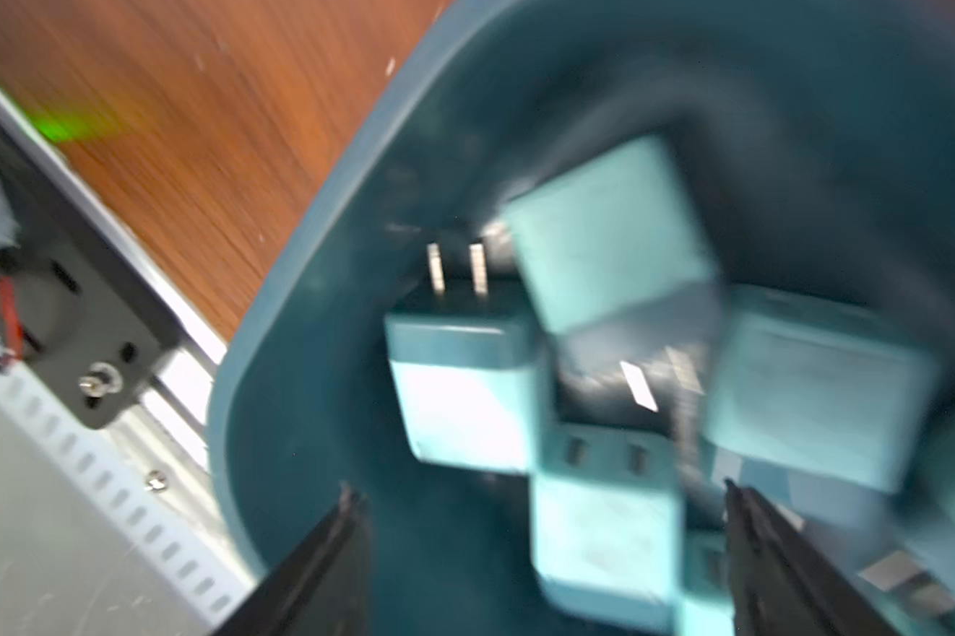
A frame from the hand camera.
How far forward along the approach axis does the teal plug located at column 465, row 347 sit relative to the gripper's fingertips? 3.6 cm
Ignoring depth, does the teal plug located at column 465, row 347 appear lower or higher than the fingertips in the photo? higher
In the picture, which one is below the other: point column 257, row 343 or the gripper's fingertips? the gripper's fingertips
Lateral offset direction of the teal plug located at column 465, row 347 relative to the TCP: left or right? left
